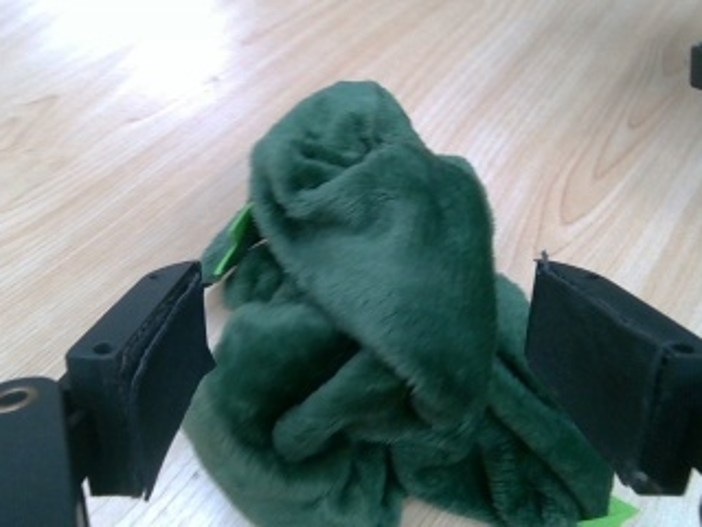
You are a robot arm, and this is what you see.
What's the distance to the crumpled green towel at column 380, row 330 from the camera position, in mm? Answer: 124 mm.
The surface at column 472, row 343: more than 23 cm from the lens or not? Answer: No.
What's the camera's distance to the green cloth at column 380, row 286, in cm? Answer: 12.8 cm.
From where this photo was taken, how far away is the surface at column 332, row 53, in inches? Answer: 11.9 in.
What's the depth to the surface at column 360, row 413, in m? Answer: 0.136 m.
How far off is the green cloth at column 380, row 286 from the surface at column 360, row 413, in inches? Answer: 1.5 in.
